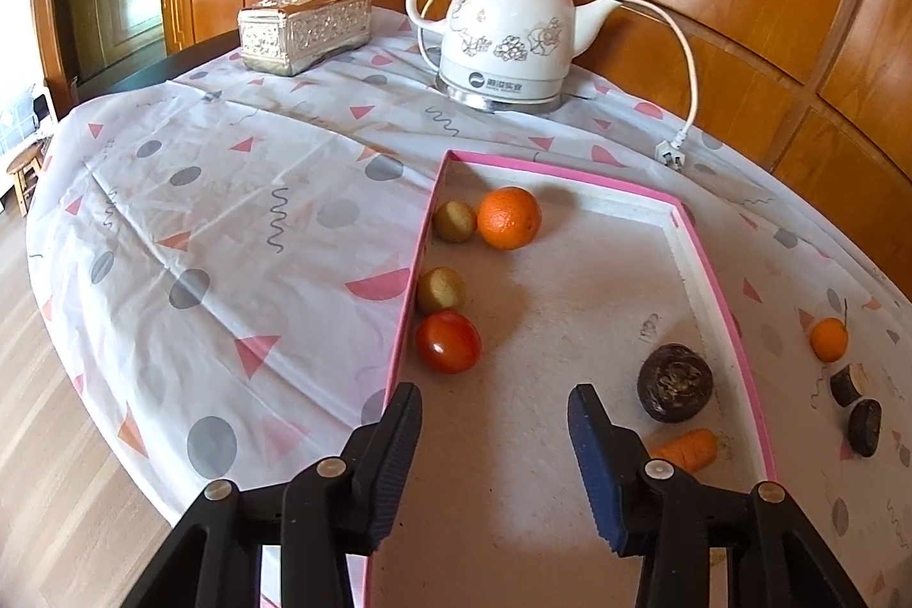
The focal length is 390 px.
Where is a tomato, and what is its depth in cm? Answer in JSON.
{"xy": [448, 341], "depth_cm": 17.1}
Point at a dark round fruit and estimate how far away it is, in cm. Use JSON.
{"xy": [675, 379], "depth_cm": 17.8}
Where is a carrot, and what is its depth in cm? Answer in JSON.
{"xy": [693, 451], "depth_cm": 15.8}
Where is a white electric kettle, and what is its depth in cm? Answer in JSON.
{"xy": [512, 29], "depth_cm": 32.0}
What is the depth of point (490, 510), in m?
0.147
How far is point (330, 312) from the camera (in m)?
0.196
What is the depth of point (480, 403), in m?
0.178
